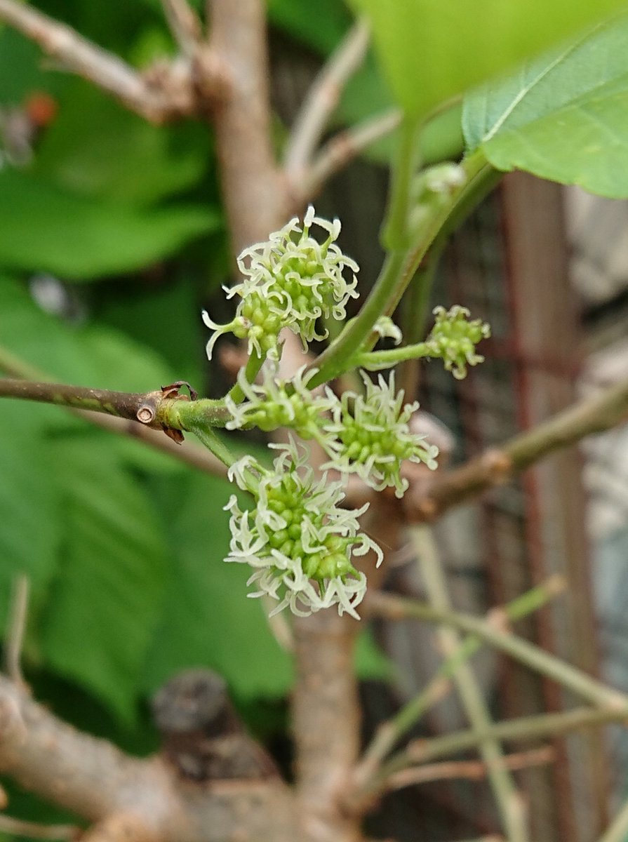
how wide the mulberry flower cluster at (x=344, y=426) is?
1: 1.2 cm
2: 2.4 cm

2

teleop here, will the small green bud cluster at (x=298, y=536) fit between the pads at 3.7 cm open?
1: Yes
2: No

1

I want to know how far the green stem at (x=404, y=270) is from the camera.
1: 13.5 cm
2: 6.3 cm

1

